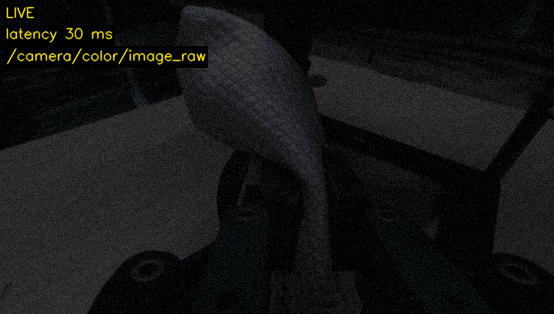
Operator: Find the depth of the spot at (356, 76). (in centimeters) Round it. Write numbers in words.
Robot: fifty-one centimetres
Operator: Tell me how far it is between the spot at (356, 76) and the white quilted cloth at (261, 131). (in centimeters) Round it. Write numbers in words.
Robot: forty-seven centimetres
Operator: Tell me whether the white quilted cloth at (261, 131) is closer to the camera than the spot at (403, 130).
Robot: yes
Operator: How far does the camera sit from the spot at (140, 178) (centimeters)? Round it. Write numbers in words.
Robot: thirty-two centimetres
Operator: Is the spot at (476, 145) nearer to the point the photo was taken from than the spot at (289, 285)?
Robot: no
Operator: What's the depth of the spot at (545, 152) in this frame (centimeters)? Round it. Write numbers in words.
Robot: thirty-six centimetres
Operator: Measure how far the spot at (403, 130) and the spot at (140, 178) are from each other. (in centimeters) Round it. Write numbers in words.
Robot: thirty-four centimetres
